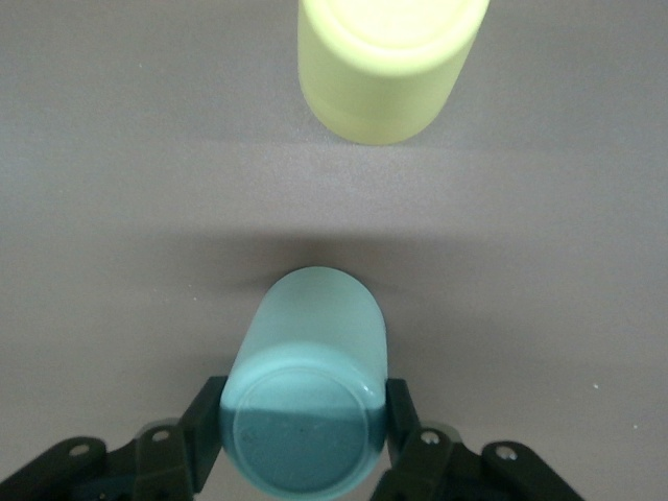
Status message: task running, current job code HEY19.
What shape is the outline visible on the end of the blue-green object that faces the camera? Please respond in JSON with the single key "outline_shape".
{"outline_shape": "circle"}
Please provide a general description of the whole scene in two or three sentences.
Two cup-like objects rest on a plain grey surface, viewed from above. A yellow-green one is partly cut off by the top edge of the image, while a blue-green one is at the bottom between two black gripper fingers.
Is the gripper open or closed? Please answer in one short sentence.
The gripper is open, with its two fingers apart on either side of the blue-green cup.
Between the surface at (61, 248) and the mint cup located at (308, 411), what's the distance in mm?
164mm
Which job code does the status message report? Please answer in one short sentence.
The reported job code is HEY19.
